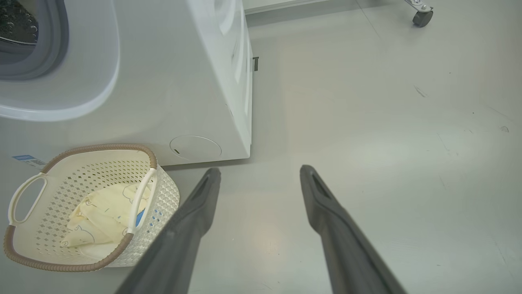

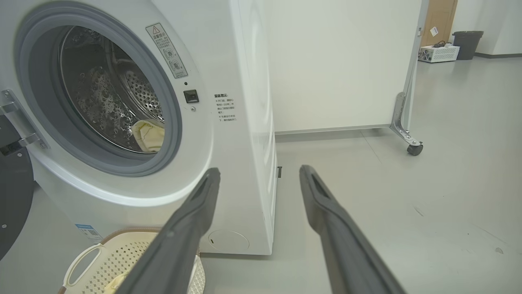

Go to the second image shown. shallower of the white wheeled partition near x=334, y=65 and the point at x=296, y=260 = point at x=296, y=260
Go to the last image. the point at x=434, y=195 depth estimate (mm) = 669
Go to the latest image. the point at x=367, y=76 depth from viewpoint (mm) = 836
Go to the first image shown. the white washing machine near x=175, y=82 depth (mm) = 285
